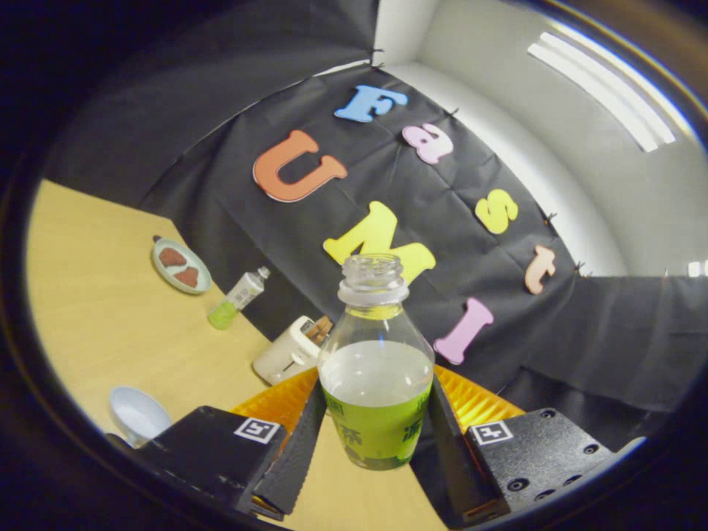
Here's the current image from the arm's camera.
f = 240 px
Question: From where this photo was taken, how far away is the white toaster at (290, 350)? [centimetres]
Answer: It's about 48.1 cm away.

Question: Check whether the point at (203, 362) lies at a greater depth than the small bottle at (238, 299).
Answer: Nope

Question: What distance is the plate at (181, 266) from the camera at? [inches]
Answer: The plate at (181, 266) sits about 22.1 in away.

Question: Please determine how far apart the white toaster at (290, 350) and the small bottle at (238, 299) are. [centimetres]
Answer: About 19.0 cm apart.

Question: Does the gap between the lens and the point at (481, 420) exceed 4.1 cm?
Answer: Yep

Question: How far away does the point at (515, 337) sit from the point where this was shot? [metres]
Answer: Approximately 0.852 m.

